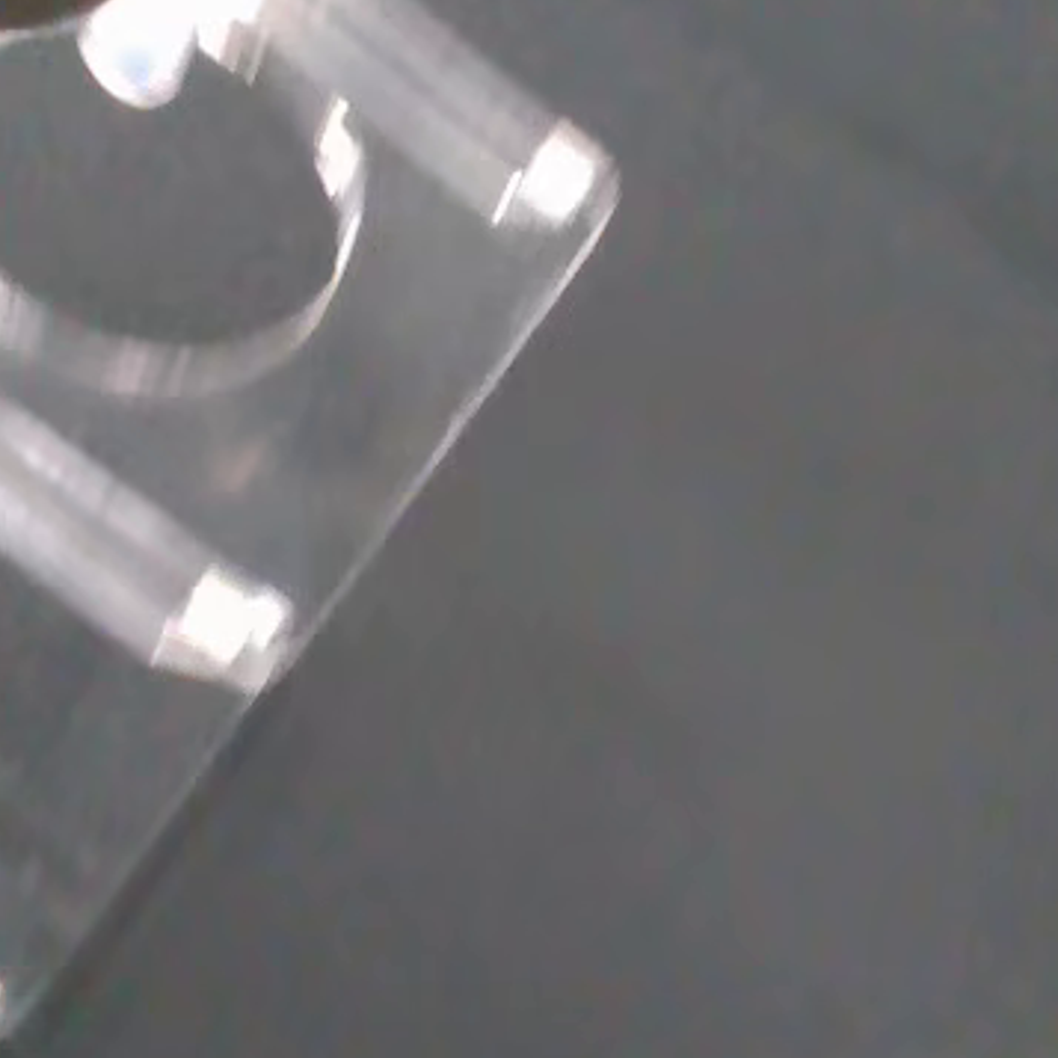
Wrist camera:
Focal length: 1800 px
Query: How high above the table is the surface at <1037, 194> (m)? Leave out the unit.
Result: 0.000
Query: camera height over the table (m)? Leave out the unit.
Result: 0.366
